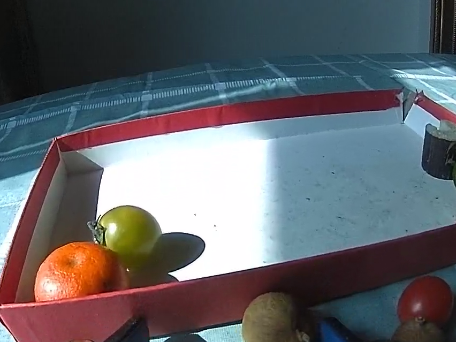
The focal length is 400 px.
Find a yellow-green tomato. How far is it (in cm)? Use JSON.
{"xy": [131, 233], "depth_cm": 19.4}
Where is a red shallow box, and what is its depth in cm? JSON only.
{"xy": [192, 299], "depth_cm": 16.1}
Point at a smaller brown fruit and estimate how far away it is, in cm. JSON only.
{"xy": [419, 334], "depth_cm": 13.7}
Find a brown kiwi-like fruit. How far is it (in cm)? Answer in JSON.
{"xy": [277, 326], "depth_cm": 14.9}
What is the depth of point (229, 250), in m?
0.219
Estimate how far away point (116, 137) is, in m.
0.304
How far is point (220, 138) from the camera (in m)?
0.319
